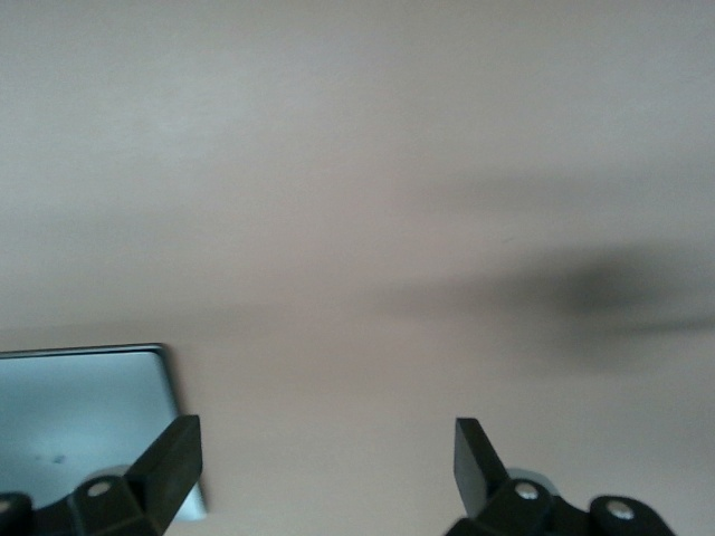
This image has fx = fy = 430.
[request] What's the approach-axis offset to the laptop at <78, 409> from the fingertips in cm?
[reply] 26.5
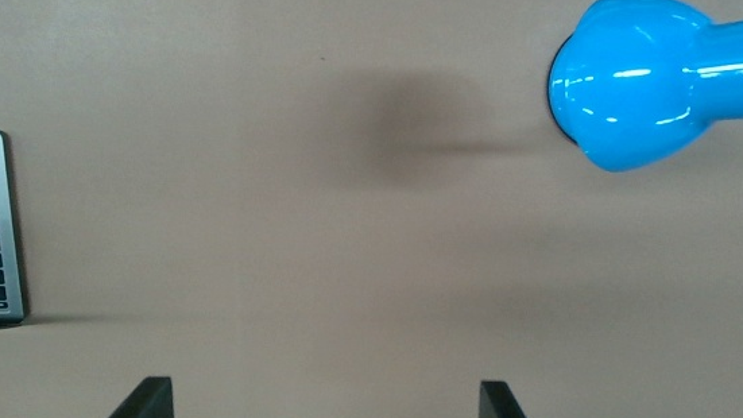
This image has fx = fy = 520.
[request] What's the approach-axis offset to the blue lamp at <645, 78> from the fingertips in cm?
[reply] 14.9
